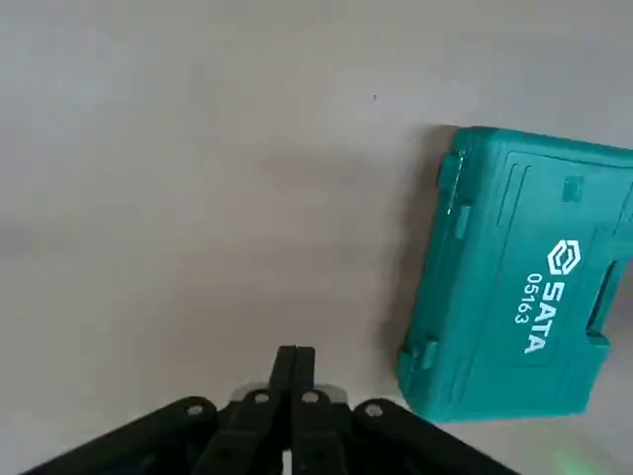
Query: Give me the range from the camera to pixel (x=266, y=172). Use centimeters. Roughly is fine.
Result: 38
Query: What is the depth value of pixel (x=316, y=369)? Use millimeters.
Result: 461
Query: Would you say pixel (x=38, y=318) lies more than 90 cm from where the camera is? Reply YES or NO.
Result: NO
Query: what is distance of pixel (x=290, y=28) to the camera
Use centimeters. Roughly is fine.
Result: 35
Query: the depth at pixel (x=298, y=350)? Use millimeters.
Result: 147
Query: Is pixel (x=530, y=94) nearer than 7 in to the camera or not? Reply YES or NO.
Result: NO
